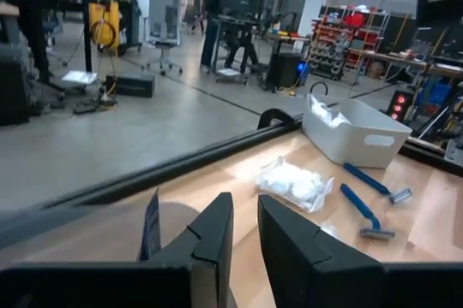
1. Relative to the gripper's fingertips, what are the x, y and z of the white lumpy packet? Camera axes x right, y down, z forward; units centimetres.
(8.9, 1.6, 27.6)
